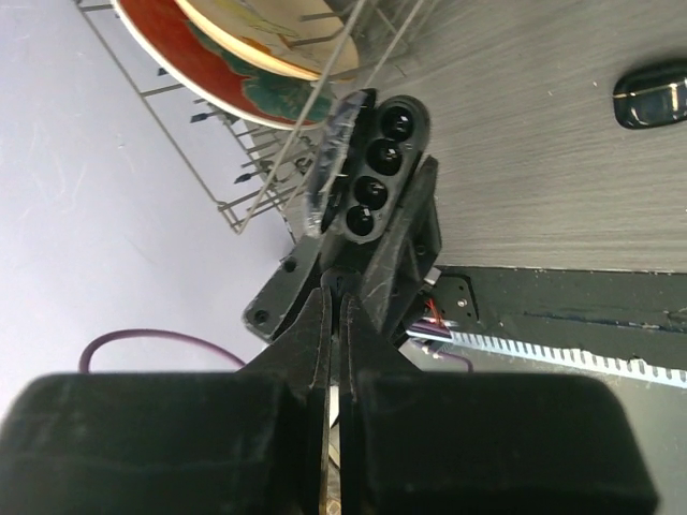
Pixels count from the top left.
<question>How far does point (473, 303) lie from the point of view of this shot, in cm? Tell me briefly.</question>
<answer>Measured from the camera, point (473, 303) is 52.7 centimeters away.</answer>
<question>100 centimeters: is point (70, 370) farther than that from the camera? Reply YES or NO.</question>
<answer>NO</answer>
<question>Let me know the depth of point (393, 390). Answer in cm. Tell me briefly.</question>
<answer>The estimated depth of point (393, 390) from the camera is 3.5 centimeters.</answer>
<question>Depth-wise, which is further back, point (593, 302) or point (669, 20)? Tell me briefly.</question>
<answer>Between point (593, 302) and point (669, 20), the more distant from the lens is point (593, 302).</answer>
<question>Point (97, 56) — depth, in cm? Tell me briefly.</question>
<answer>From where the picture was taken, point (97, 56) is about 59.2 centimeters away.</answer>
